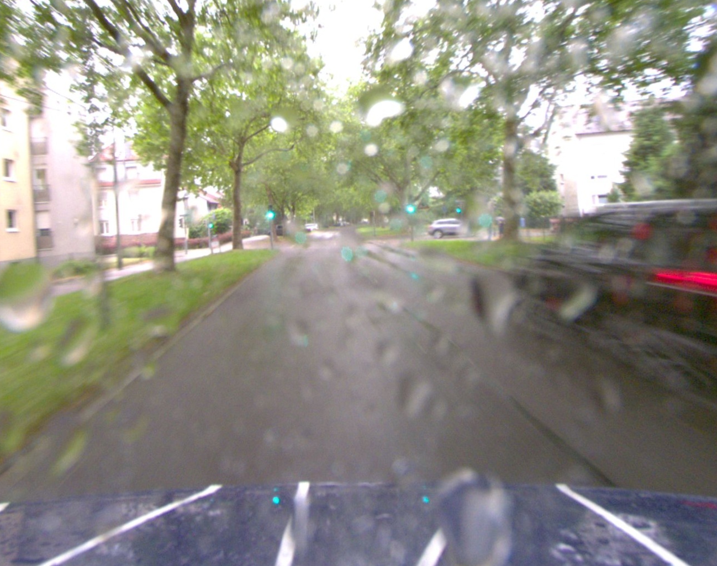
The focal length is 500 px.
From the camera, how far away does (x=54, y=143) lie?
86.5ft

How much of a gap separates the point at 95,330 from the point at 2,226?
2190 cm

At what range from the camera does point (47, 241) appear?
2684cm

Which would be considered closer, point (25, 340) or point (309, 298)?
point (25, 340)

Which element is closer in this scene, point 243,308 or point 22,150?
point 243,308

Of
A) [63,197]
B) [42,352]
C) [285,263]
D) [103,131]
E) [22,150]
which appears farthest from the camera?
[63,197]

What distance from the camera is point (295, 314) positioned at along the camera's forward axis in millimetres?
9448

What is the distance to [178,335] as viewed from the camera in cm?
777

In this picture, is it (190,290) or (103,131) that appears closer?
(190,290)

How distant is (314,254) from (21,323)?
21.1 metres

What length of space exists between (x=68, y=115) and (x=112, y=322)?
26754 millimetres

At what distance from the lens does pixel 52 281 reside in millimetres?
19582

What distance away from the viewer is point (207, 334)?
312 inches

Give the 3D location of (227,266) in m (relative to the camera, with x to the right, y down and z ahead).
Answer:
(-5.66, -0.67, 19.31)

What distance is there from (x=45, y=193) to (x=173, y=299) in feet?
72.5

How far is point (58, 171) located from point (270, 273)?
18422mm

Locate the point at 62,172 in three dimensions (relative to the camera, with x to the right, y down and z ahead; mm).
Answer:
(-18291, -6478, 27342)

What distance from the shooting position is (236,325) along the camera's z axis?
866 centimetres

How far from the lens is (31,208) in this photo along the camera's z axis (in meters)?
26.2

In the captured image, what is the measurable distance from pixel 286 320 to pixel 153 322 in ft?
7.57

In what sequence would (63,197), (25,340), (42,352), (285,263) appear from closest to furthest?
(42,352), (25,340), (285,263), (63,197)

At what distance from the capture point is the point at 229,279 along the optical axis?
14.6 metres

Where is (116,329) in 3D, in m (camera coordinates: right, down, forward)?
(-3.93, 0.72, 7.47)
